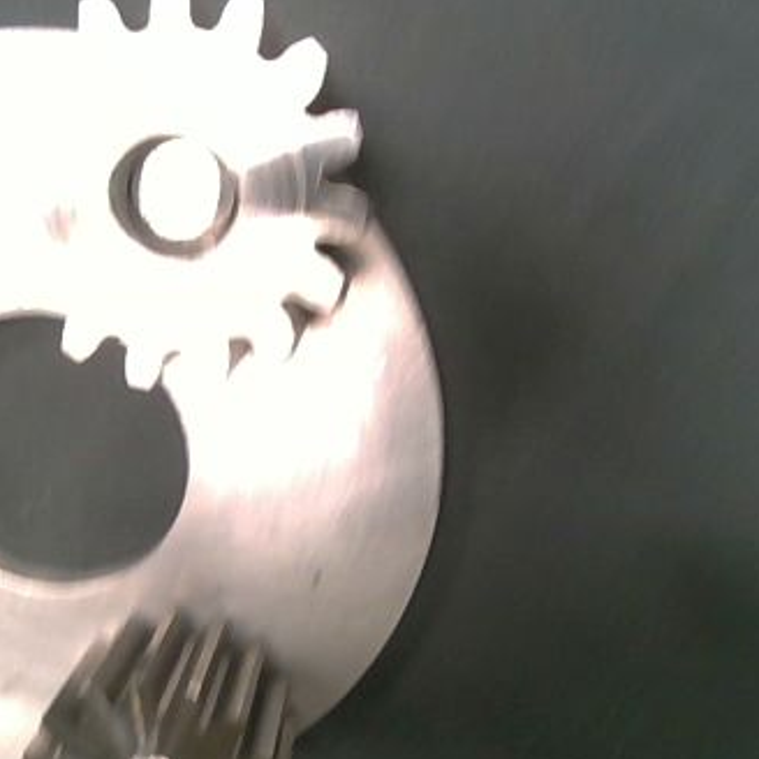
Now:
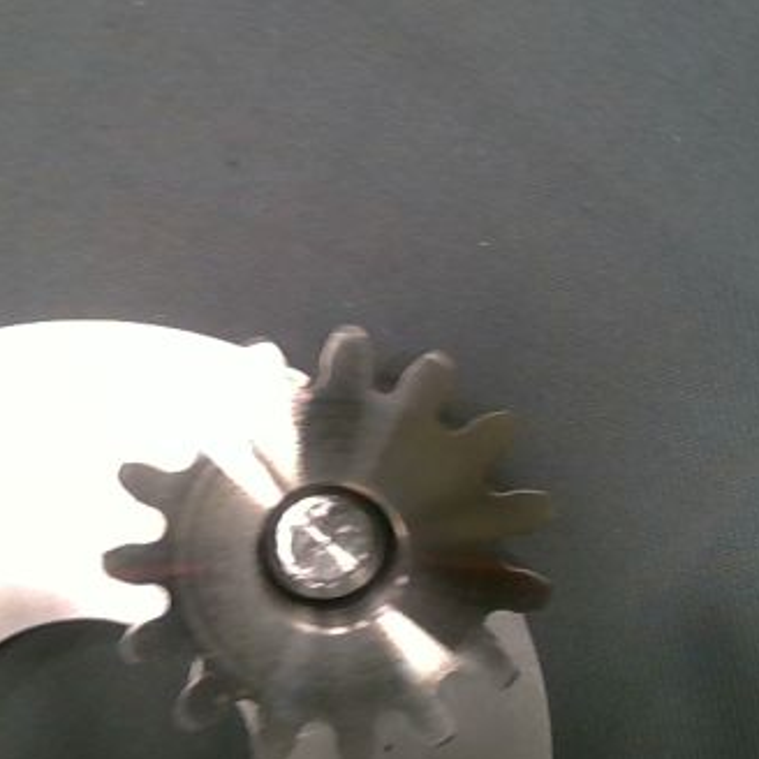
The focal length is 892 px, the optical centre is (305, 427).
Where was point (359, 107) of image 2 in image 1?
out of view
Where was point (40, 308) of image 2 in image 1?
out of view
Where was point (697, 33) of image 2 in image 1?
out of view
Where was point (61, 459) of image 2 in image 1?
out of view
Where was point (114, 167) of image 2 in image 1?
out of view
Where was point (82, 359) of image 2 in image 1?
out of view
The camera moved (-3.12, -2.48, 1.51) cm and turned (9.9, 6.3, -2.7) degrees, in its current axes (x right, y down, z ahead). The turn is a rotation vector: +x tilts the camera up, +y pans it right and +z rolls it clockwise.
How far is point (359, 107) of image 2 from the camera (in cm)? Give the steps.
Match in image 1: out of view, so can't triangulate
Depth by eye ≈ 13.2 cm
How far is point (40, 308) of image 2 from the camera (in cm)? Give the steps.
Match in image 1: out of view, so can't triangulate
Depth by eye ≈ 13.4 cm
